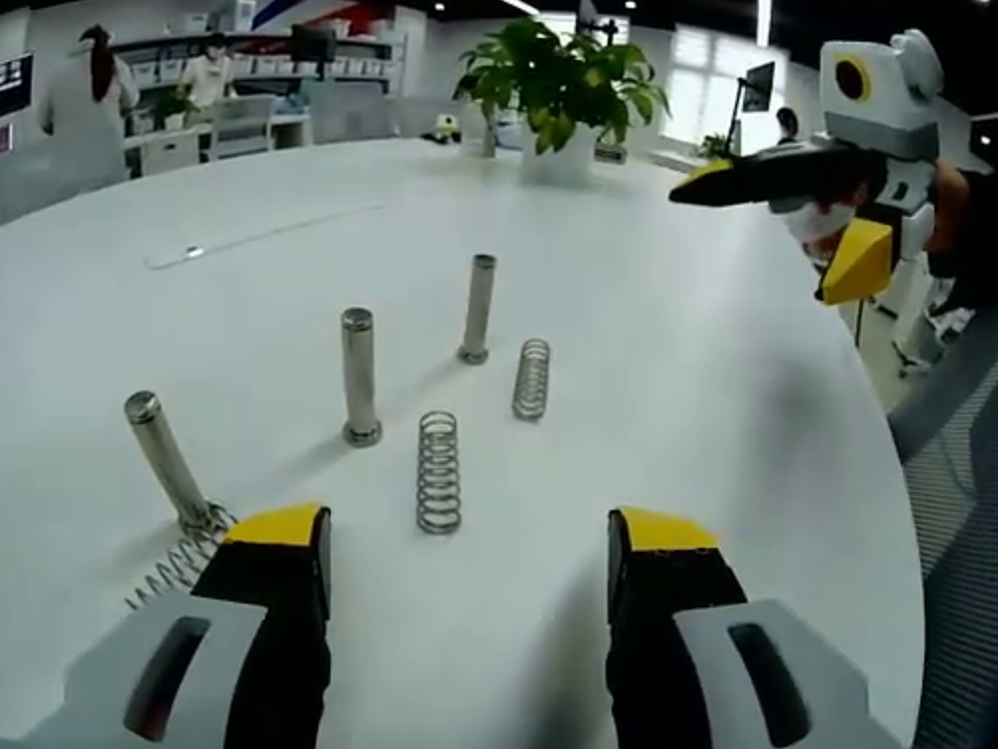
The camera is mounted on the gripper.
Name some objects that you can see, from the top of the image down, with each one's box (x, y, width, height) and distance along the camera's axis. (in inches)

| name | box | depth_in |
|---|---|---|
| green potted plant | [458, 18, 209, 165] | 26.0 |
| computer monitor | [291, 24, 46, 40] | 125.8 |
| computer monitor | [741, 62, 34, 52] | 81.9 |
| gray mesh chair | [303, 82, 93, 63] | 76.6 |
| green potted plant | [151, 90, 46, 39] | 90.1 |
| gray mesh chair | [205, 96, 70, 63] | 90.4 |
| panda figurine | [422, 114, 40, 31] | 47.4 |
| green potted plant | [697, 133, 34, 26] | 132.9 |
| silver metal pin | [458, 255, 38, 110] | 8.9 |
| silver metal pin | [341, 309, 41, 139] | 6.5 |
| metal spring | [512, 339, 40, 81] | 8.5 |
| silver metal pin | [124, 390, 91, 142] | 3.4 |
| metal spring | [416, 410, 46, 124] | 6.2 |
| metal spring | [125, 504, 112, 106] | 3.7 |

